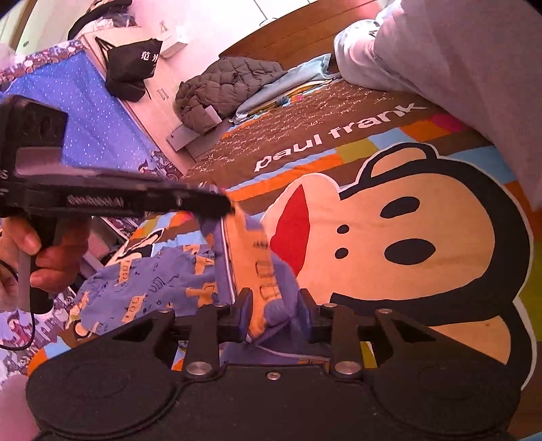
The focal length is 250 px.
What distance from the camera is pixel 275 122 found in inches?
37.39

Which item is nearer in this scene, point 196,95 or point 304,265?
point 304,265

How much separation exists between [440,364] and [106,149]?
4.813ft

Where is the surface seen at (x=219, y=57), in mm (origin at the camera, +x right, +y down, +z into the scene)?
(-440, -1405, 1640)

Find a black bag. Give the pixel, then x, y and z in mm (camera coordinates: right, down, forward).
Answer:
(132, 68), at (-857, -1001, 1114)

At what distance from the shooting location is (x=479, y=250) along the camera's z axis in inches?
6.22

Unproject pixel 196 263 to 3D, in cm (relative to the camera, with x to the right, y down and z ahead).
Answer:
(-11.8, 4.5, 37.6)

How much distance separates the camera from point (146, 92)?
1.430m

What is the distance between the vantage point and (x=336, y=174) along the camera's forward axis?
37.7cm

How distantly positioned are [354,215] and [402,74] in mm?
360

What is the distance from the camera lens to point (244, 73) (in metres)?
1.474

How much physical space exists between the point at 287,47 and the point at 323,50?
25.4 cm

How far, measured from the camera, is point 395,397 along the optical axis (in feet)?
0.137

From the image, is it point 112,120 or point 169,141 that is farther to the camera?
point 169,141

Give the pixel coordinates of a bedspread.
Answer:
(400, 237)

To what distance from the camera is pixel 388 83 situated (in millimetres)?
530

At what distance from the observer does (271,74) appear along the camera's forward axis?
1452mm

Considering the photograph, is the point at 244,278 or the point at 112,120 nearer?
the point at 244,278

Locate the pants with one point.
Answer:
(261, 271)

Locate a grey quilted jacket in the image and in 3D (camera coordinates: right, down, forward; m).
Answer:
(227, 88), at (-0.288, -0.894, 1.366)

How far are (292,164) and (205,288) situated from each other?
305 millimetres
